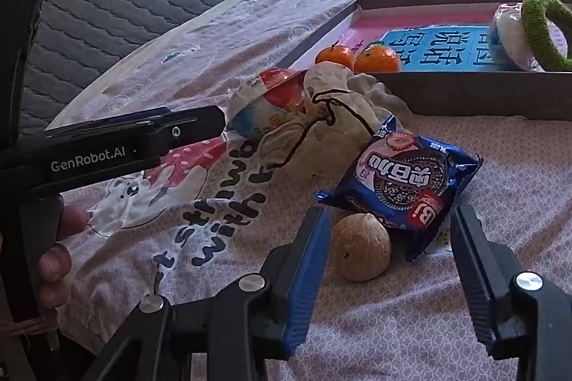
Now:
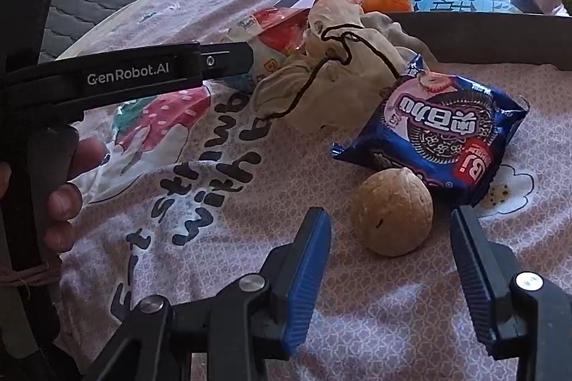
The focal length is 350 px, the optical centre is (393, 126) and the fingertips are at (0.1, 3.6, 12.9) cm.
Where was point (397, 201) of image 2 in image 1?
[359, 239]
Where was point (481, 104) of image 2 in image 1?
[436, 160]
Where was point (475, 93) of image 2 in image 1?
[432, 151]
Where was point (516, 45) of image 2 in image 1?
[489, 99]
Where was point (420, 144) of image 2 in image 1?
[382, 194]
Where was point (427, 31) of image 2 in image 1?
[410, 87]
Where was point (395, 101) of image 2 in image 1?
[365, 158]
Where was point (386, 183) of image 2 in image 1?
[351, 226]
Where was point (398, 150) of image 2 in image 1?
[364, 198]
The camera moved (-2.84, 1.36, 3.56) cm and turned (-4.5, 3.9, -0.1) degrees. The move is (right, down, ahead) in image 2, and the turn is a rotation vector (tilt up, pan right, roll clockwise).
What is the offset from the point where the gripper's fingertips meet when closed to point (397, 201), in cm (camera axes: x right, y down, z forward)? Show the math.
Same point in image 1: (359, 239)
Lens distortion: small
With the camera's turn undone = (359, 239) rotated by (4.5, -3.9, 0.1) degrees = (336, 210)
Disparity in x = 336 - 397 = -61 px
Pixels from centre = 336 - 393 = -57 px
Depth = (focal length · move right - pixels from centre · move ahead) / disparity = (350 · (-2.84) - (-57) · 3.56) / (-61) = (-994 - (-202.92)) / (-61) = -791.08 / (-61) = 13.0 cm
Right of the camera = (x - centre x) · depth / focal length = (397 - 393) · 13.0 / 350 = 0.1 cm
Down from the camera = (y - centre y) · depth / focal length = (201 - 126) · 13.0 / 350 = 2.8 cm
Offset = (right, down, depth) - fingertips = (0.1, 2.8, 13.0) - (0.1, 3.6, 12.9) = (0.0, -0.8, 0.1) cm
If I closed now, would that point be between the fingertips? yes
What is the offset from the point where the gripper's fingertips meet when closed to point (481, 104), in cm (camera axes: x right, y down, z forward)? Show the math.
Same point in image 1: (436, 160)
Lens distortion: small
With the camera's turn undone = (436, 160) rotated by (4.5, -3.9, 0.1) degrees = (412, 132)
Disparity in x = 412 - 481 = -69 px
Pixels from centre = 412 - 393 = 19 px
Depth = (focal length · move right - pixels from centre · move ahead) / disparity = (350 · (-2.84) - 19 · 3.56) / (-69) = (-994 - 67.64) / (-69) = -1061.64 / (-69) = 15.4 cm
Right of the camera = (x - centre x) · depth / focal length = (481 - 393) · 15.4 / 350 = 3.9 cm
Down from the camera = (y - centre y) · depth / focal length = (104 - 126) · 15.4 / 350 = -1.0 cm
Offset = (right, down, depth) - fingertips = (3.9, -1.0, 15.4) - (0.1, 3.6, 12.9) = (3.8, -4.6, 2.5) cm
If I closed now, would that point be between the fingertips? no
